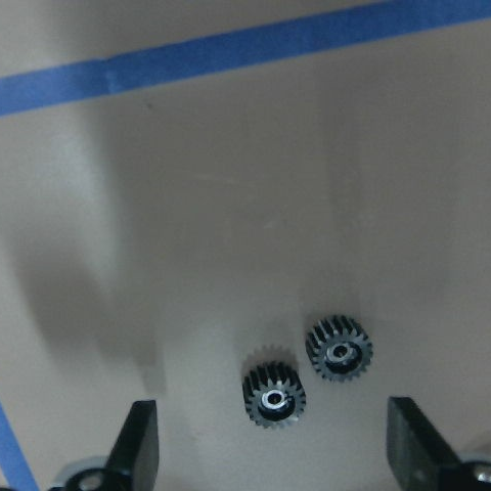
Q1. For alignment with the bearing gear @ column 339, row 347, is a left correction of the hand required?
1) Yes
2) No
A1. 2

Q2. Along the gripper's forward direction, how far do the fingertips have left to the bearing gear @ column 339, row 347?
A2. 10 millimeters.

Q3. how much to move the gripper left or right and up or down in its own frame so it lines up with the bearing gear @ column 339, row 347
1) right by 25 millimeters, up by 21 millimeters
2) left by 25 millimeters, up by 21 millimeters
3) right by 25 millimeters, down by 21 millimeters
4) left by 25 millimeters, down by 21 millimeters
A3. 1

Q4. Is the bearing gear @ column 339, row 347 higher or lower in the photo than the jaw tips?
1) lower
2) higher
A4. 2

